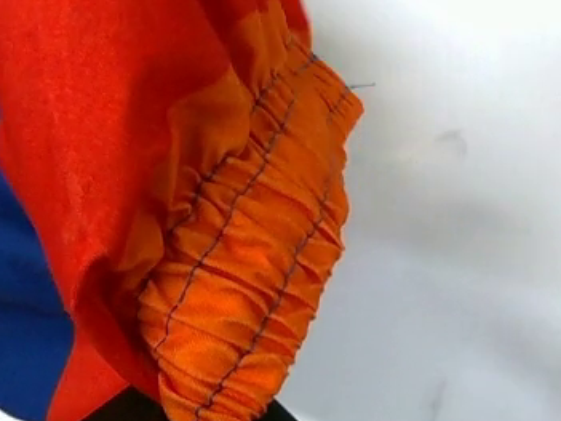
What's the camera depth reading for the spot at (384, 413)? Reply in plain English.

About 336 mm.

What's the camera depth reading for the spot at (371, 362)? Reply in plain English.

About 343 mm.

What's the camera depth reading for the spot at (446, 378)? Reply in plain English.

About 338 mm.

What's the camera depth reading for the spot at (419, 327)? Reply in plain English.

About 345 mm.

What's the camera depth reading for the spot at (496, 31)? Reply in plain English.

About 379 mm.

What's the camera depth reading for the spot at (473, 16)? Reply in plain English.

About 383 mm.

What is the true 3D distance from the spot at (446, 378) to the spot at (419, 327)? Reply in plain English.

Looks like 30 mm.

